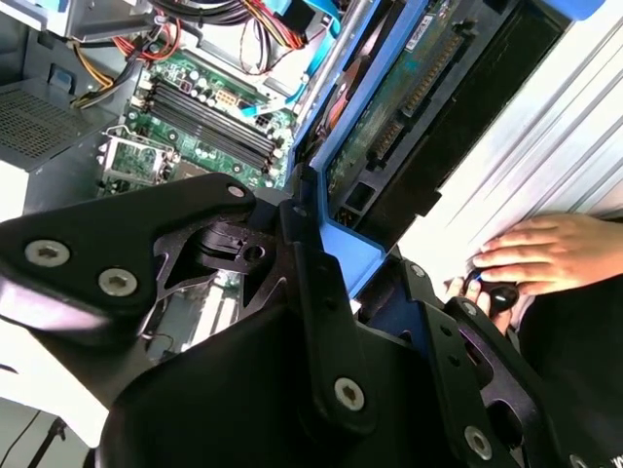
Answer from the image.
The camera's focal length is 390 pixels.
Judging from the image, how far is the spot at pixel (414, 40) from the spot at pixel (515, 407) (millimeters)?
107

How far away from the viewer does the spot at pixel (616, 142) sit (millimeters)?
417

Is the spot at pixel (515, 407) out past 57 mm from the camera?
yes

Under 200 mm from the camera, the spot at pixel (426, 257)?
no

Is the spot at pixel (414, 40) less than 70 mm away from where the picture was taken?
no

